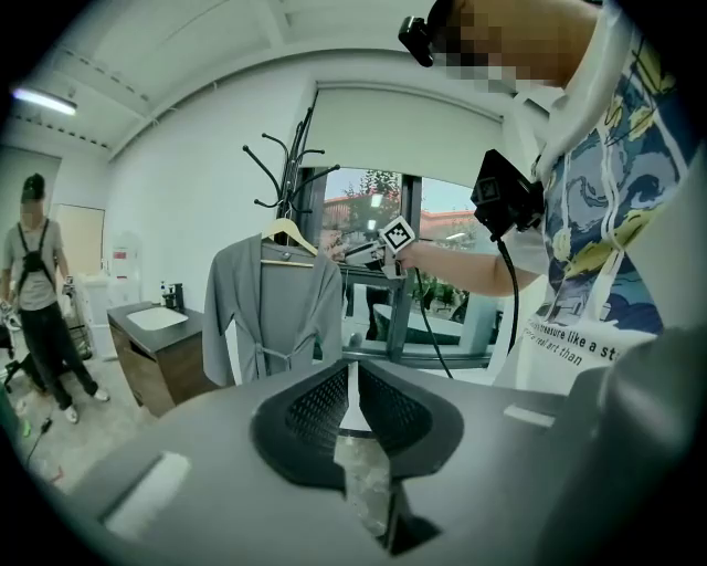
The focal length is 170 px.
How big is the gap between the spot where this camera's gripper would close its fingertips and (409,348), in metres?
1.229

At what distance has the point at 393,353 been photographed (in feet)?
3.470

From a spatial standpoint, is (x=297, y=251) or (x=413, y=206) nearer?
(x=297, y=251)

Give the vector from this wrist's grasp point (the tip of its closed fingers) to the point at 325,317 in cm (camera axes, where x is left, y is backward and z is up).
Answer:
(11.5, -49.2, -8.2)

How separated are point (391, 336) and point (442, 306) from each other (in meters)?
0.451

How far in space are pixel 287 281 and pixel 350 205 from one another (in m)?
0.733

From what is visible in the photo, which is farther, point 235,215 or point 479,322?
point 479,322

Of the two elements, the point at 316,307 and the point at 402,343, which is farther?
the point at 402,343

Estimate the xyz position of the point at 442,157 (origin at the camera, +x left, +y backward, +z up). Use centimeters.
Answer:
(-59.3, -89.4, 83.3)

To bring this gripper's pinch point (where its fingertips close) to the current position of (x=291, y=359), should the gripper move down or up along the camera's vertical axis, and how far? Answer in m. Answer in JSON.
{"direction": "down", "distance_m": 0.240}

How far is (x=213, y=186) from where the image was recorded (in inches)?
31.36

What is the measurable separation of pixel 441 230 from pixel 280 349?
116.0cm

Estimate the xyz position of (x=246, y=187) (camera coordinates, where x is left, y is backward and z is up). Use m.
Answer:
(0.617, -0.789, 0.541)

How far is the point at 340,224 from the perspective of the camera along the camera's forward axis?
1069 mm

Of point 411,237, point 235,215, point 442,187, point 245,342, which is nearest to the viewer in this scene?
point 411,237

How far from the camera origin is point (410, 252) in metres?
0.443

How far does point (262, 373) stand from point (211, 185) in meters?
1.162

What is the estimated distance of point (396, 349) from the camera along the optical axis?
105.3cm

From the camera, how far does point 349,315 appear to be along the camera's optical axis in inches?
44.56

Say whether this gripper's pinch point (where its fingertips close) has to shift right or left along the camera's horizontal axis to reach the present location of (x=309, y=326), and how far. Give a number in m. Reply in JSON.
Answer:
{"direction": "left", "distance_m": 0.168}

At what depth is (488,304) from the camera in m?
1.154

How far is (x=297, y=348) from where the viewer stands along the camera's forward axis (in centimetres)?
57.1

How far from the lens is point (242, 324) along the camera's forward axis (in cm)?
49.6

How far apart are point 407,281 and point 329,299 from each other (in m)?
0.578

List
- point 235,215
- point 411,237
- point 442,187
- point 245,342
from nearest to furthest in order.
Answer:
point 411,237, point 245,342, point 235,215, point 442,187

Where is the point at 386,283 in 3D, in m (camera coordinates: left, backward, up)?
(-0.200, -1.036, -0.015)

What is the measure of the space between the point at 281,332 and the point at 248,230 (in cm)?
61.4
